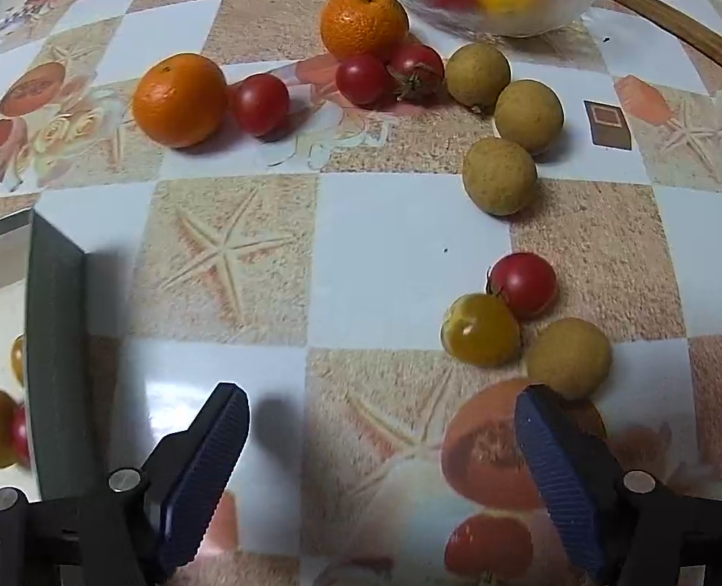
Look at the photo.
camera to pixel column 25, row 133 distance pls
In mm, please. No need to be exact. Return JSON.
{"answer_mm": 180}
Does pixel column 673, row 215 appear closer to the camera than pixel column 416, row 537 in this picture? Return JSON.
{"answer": false}
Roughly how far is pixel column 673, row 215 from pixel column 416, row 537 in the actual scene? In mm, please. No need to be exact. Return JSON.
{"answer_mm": 150}
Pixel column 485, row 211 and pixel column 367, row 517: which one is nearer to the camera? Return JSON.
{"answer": "pixel column 367, row 517"}
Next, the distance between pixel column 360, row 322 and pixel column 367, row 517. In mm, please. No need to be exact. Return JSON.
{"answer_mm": 59}
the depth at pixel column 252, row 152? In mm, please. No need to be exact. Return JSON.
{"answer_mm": 163}
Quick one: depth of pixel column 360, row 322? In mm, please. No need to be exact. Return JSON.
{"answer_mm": 139}
